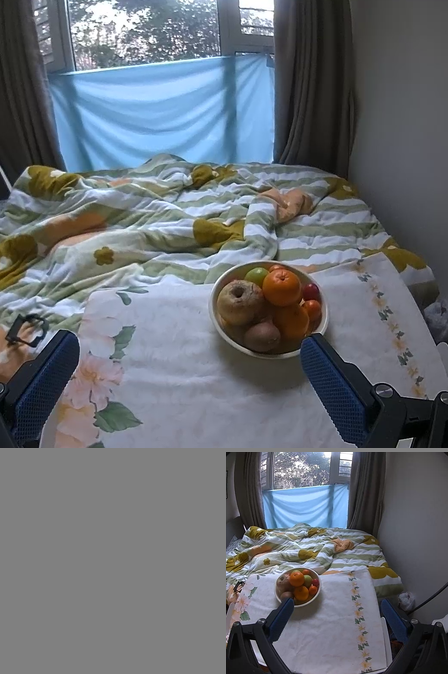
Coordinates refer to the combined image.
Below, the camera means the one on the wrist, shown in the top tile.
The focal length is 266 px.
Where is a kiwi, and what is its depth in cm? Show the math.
Position in the image: (261, 336)
Edge pixels: (247, 348), (277, 328)
Apparent size = √((277 − 247)² + (348 − 328)²) = 36 px
Actual size ≈ 5.0 cm
Distance from the camera = focal length × actual size / apparent size = 266 × 5.0 / 36 = 36.9 cm
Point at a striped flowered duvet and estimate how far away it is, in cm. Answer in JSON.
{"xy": [114, 235], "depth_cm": 86.0}
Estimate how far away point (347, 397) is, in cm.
6.8
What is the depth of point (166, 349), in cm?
39.9
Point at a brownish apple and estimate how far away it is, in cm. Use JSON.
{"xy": [239, 296], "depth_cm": 39.4}
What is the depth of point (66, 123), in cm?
132.9
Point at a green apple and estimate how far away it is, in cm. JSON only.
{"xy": [256, 275], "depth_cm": 43.2}
